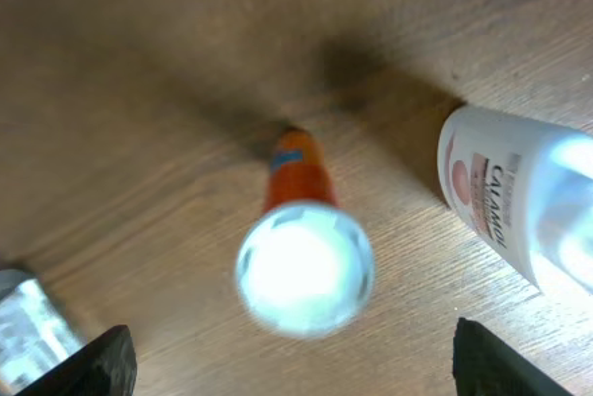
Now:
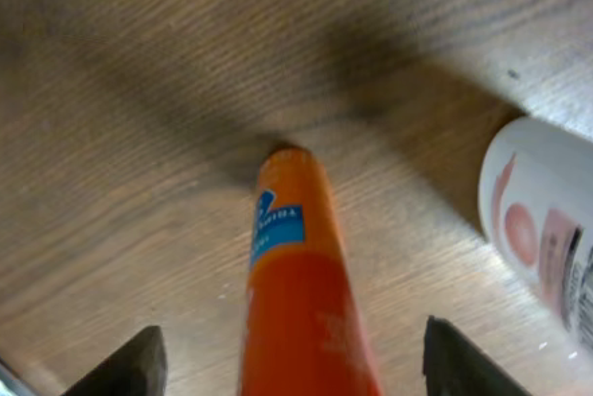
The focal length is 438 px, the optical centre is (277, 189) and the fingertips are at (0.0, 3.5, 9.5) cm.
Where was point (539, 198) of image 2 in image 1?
[468, 150]
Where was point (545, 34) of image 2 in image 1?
[474, 49]
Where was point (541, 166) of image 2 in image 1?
[469, 129]
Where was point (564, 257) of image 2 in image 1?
[481, 184]
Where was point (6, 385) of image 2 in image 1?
[66, 327]
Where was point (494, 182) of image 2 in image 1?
[445, 152]
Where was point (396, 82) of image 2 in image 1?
[370, 84]
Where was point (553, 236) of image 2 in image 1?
[475, 172]
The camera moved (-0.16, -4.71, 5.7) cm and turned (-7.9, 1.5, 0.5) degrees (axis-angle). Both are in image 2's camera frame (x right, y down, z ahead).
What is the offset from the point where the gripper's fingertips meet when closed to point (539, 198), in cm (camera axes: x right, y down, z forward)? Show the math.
Match in image 1: (468, 150)
Lens distortion: small
Corrected for the turn = (468, 150) rotated by (7.9, -1.5, -0.5) degrees = (458, 87)
Shift in y = 87 − 198 = -111 px
Pixels from centre = 87 − 189 = -102 px
Depth = (focal length × move down − pixels from centre × move ahead) ÷ shift = (438 × (-4.71) − (-102) × 5.7) ÷ (-111) = (-2062.98 − (-581.4)) ÷ (-111) = -1481.58 ÷ (-111) = 13.3 cm
Right of the camera = (x − centre x) × depth ÷ focal length = (539 − 277) × 13.3 ÷ 438 = 8.0 cm
Down from the camera = (y − centre y) × depth ÷ focal length = (198 − 189) × 13.3 ÷ 438 = 0.3 cm
Offset = (right, down, depth) − fingertips = (8.0, 0.3, 13.3) − (0.0, 3.5, 9.5) = (8.0, -3.2, 3.8) cm
Between the fingers? no
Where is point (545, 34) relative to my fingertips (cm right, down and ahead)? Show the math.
Match in image 1: (474, 49)
Lens distortion: small
Corrected for the turn = (474, 49) rotated by (7.9, -1.5, -0.5) degrees = (469, -21)
Shift in x = 469 − 545 = -76 px
Pixels from centre = 469 − 277 = 192 px
Depth = (focal length × move right − pixels from centre × move ahead) ÷ shift = (438 × (-0.16) − 192 × 5.7) ÷ (-76) = (-70.08 − 1094.4) ÷ (-76) = -1164.48 ÷ (-76) = 15.3 cm
Right of the camera ≈ 9.5 cm
Down from the camera ≈ -5.5 cm
Offset = (right, down, depth) − fingertips = (9.5, -5.5, 15.3) − (0.0, 3.5, 9.5) = (9.5, -9.0, 5.8) cm
Between the fingers? no
